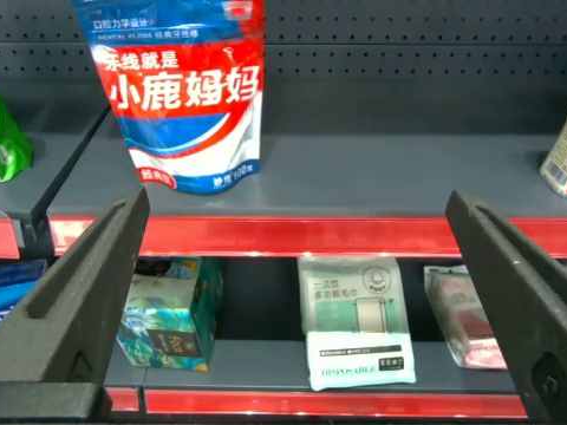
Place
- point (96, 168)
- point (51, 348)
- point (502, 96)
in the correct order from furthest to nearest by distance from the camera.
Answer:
point (502, 96) > point (96, 168) > point (51, 348)

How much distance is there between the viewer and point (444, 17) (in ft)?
1.725

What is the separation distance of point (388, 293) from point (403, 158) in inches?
12.00

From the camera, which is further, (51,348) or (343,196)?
(343,196)

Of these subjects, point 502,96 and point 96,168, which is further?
point 502,96

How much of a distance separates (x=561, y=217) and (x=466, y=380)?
38.5 cm

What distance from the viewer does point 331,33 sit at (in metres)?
0.528

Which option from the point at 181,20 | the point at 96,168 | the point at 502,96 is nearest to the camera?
the point at 181,20

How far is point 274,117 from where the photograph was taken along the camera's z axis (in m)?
0.488

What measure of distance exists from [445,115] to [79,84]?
506 millimetres

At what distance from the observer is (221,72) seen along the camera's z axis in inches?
12.89

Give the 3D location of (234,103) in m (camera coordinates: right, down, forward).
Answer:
(-0.044, -0.095, 0.339)

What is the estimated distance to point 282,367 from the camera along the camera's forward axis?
0.635 meters

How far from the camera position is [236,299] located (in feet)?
2.394

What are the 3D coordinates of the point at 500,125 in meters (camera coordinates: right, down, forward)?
(0.267, -0.107, 0.485)

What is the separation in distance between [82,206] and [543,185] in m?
0.455

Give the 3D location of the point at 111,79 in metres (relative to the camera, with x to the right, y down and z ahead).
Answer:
(-0.145, -0.111, 0.320)

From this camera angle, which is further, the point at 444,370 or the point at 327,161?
the point at 444,370

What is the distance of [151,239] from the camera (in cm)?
34.9

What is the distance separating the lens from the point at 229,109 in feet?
1.113

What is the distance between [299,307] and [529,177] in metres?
0.447

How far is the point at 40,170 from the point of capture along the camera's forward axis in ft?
1.289

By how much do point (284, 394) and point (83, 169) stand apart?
1.469ft
